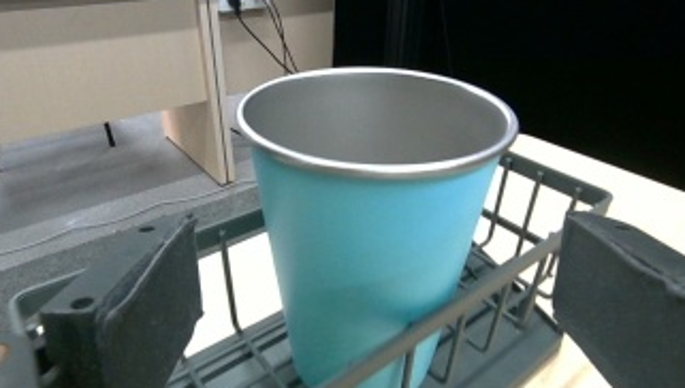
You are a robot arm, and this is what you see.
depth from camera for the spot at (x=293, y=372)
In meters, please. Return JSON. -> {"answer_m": 0.214}
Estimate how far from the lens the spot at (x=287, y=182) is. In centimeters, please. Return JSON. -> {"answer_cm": 12.8}
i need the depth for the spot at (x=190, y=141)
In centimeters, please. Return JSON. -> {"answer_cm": 182.6}
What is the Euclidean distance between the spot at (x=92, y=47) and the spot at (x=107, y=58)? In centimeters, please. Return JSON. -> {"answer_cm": 4.7}
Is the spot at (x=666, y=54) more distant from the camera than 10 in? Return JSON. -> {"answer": true}
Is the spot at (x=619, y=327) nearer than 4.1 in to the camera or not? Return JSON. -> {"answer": true}
